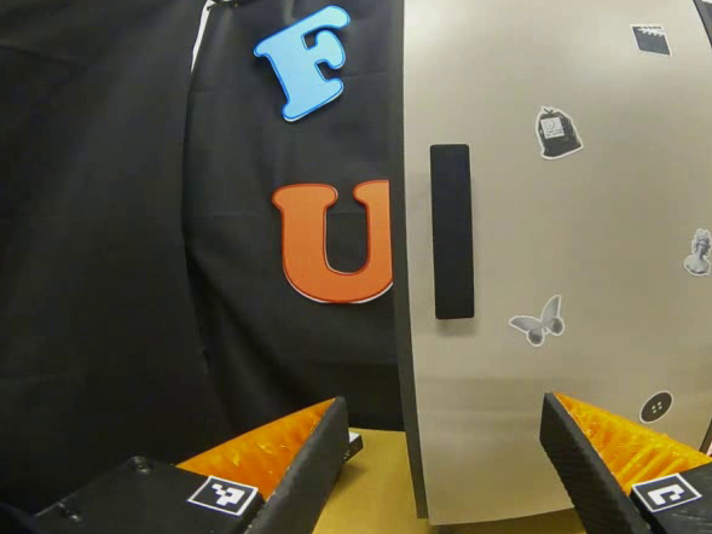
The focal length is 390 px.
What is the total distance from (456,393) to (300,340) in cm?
56.7

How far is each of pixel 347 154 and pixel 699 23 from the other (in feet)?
2.353

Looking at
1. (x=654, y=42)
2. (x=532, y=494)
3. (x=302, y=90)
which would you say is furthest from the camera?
(x=302, y=90)

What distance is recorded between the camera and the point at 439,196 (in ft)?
1.026

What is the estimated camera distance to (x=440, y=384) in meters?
0.340

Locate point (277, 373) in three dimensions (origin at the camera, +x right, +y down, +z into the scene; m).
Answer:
(-0.199, 0.291, 0.896)

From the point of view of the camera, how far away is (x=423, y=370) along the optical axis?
0.342 meters

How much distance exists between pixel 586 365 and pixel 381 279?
0.520 meters

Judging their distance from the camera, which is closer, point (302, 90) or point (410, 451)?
point (410, 451)

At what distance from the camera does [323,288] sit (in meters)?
0.830

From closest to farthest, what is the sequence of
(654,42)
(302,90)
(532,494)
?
(654,42), (532,494), (302,90)

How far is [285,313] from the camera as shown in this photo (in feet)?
2.829

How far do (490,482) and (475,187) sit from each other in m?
0.354

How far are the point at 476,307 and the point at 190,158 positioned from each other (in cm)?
82.4

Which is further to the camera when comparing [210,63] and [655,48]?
[210,63]

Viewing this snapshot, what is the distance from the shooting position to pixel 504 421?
0.331 m

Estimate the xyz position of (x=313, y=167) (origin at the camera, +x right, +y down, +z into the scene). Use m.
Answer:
(-0.101, -0.247, 0.834)

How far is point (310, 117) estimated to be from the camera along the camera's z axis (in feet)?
2.741

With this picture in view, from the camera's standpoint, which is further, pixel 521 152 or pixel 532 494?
pixel 532 494

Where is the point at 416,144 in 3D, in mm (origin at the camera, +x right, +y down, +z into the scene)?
(49, -120, 315)

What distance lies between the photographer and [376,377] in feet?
2.685

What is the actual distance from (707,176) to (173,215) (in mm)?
971

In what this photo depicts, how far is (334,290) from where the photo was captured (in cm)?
82.3
